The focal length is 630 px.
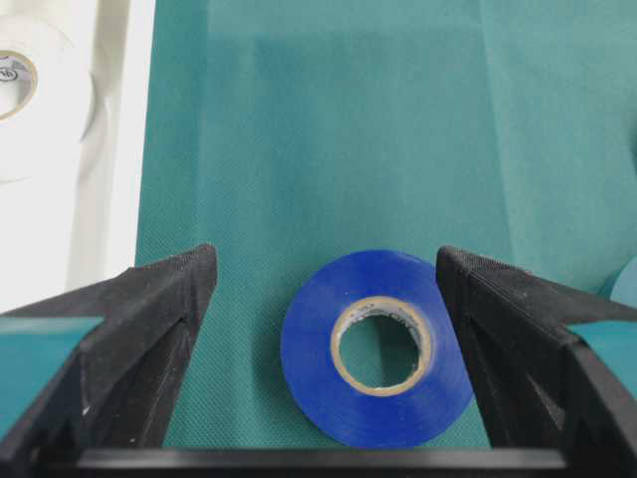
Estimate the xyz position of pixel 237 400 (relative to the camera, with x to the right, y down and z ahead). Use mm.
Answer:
(-27, 65, 246)

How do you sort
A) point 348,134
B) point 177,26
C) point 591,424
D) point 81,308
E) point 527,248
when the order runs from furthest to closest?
point 177,26 → point 348,134 → point 527,248 → point 81,308 → point 591,424

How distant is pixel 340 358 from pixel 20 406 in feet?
0.506

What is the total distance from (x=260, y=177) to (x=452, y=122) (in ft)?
0.298

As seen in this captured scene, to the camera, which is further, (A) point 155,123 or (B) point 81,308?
(A) point 155,123

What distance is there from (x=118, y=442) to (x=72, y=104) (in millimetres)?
196

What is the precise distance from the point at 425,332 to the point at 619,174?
0.119 metres

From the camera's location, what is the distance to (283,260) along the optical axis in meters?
0.267

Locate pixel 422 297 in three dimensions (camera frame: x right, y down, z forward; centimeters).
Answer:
(4.3, 2.4, 24.0)

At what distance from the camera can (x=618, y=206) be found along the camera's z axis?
271 millimetres

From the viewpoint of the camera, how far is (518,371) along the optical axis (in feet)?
0.433

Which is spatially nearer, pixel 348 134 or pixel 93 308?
pixel 93 308

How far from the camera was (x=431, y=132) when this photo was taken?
287 mm

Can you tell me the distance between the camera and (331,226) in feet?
0.892

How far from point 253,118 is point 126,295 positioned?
0.185 metres

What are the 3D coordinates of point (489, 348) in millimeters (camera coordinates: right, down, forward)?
(39, 25, 137)

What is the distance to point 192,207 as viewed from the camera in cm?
27.7

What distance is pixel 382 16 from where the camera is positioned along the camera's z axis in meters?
0.311

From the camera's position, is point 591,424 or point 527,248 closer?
point 591,424

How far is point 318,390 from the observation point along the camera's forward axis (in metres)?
0.228

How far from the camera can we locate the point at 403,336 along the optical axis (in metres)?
0.254

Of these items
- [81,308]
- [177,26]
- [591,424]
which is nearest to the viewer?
[591,424]

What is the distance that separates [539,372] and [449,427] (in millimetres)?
128
